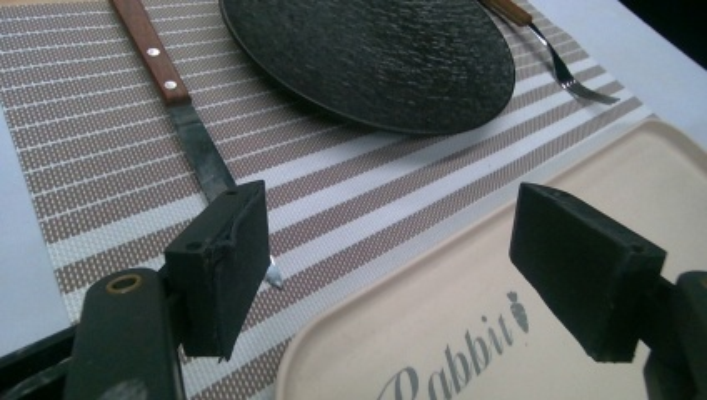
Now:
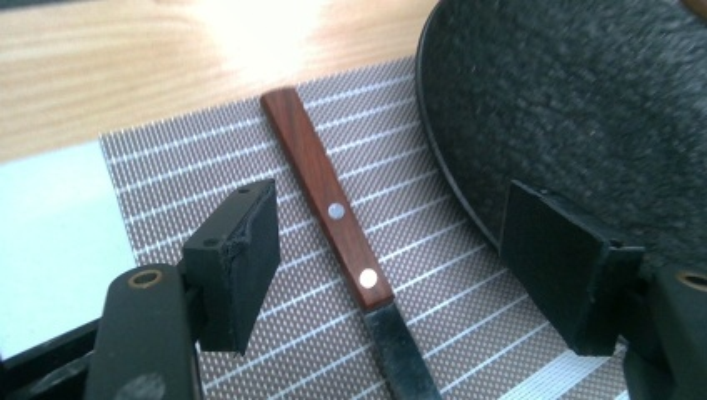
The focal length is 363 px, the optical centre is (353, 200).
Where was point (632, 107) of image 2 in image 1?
[398, 22]
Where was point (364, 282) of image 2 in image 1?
[167, 86]
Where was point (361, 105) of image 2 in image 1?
[191, 10]
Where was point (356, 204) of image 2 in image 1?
[177, 61]
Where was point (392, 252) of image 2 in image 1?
[202, 88]
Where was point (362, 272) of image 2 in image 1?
[166, 82]
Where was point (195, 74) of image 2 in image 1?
out of view
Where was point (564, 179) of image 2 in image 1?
[336, 53]
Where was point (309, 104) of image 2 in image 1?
[149, 6]
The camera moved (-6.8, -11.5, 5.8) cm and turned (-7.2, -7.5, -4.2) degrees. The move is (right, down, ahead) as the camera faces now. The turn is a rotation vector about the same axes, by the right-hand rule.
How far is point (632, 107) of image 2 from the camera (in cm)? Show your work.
Match in image 1: (398, 22)
Lens distortion: small
Corrected for the turn = (398, 22) rotated by (7.2, 7.5, 4.2) degrees = (469, -39)
Shift in x = 469 - 632 = -163 px
Pixels from centre = 469 - 353 = 116 px
Depth = (focal length · move right - pixels from centre · move ahead) / shift = (363 · (-6.8) - 116 · 5.8) / (-163) = (-2468.4 - 672.8) / (-163) = -3141.2 / (-163) = 19.3 cm
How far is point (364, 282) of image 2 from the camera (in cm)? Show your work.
Match in image 1: (167, 86)
Lens distortion: small
Corrected for the turn = (167, 86) rotated by (7.2, 7.5, 4.2) degrees = (226, 30)
Shift in y = 30 - 282 = -252 px
Pixels from centre = 30 - 200 = -170 px
Depth = (focal length · move down - pixels from centre · move ahead) / shift = (363 · (-11.5) - (-170) · 5.8) / (-252) = (-4174.5 - (-986)) / (-252) = -3188.5 / (-252) = 12.7 cm
